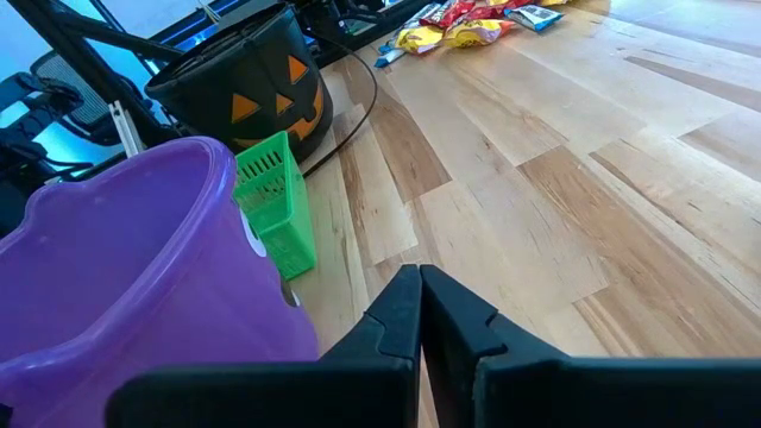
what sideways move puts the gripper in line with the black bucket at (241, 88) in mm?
146 millimeters left.

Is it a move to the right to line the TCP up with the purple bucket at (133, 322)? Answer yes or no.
No.

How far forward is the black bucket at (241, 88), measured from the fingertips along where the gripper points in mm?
278 millimeters.

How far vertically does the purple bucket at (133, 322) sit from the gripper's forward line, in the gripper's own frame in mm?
12 millimeters down.

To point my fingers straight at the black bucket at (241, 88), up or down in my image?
Up.

